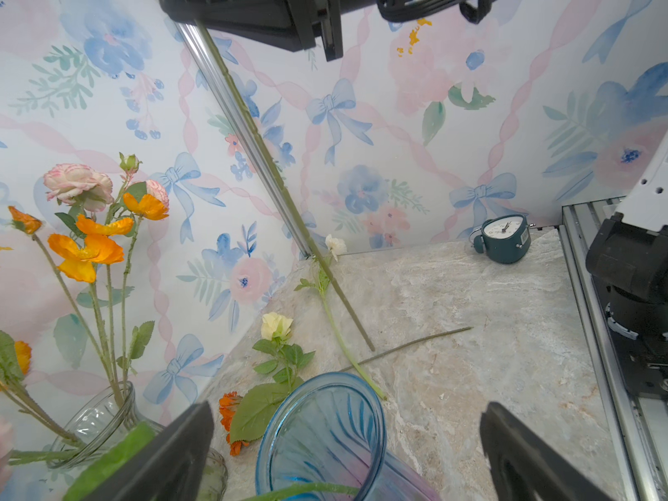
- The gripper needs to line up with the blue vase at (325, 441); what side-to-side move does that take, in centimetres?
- left 1.8 centimetres
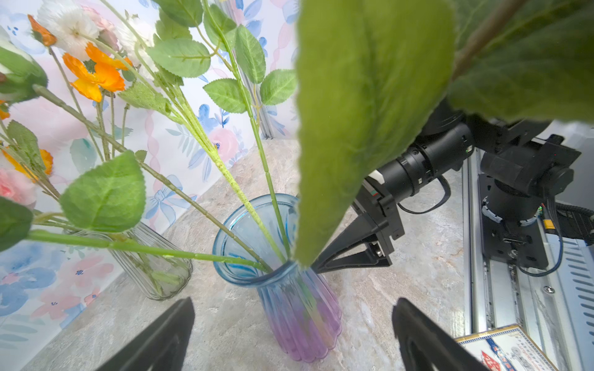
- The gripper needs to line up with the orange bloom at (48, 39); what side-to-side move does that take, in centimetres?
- left 28.6 centimetres
